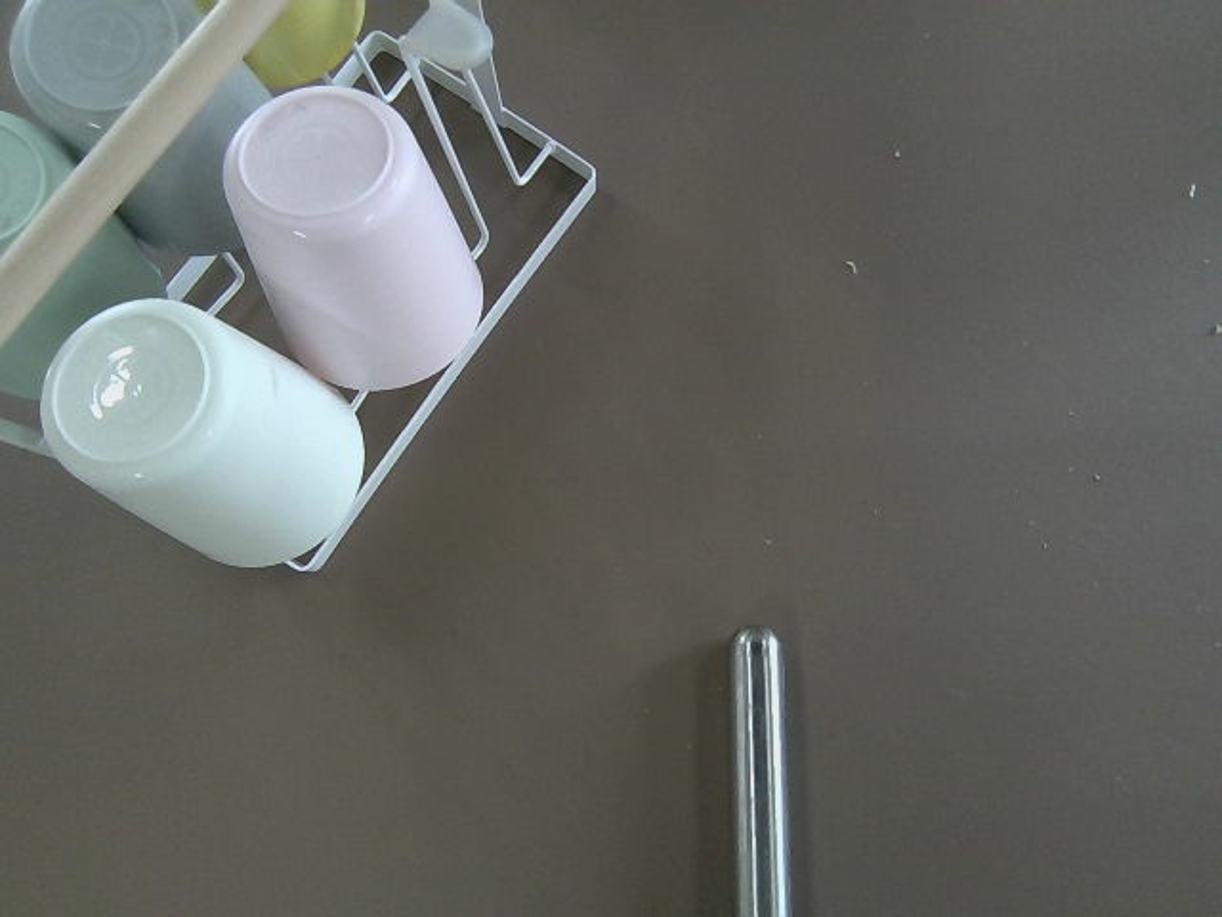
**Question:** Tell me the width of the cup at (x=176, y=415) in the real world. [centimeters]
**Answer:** 6.3 centimeters.

